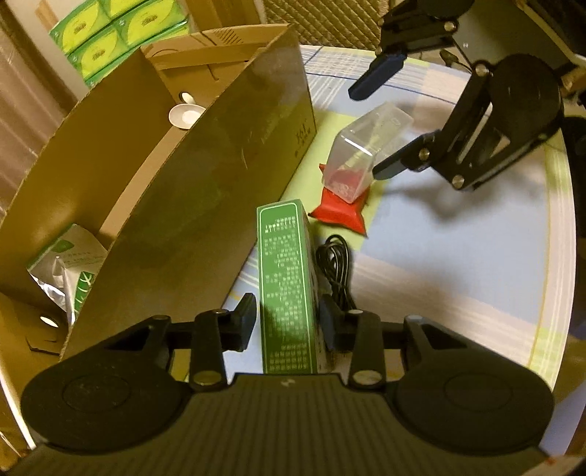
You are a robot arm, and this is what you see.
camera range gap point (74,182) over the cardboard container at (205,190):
7.4 centimeters.
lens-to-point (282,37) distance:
15.4 centimeters.
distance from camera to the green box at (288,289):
13.2 centimeters.
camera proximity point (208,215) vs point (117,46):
Point (208,215).
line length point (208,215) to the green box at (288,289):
6.4 centimeters.
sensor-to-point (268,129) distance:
18.1 centimeters.
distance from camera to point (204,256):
16.1 centimeters.
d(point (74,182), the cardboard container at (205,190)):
20.1 centimeters.
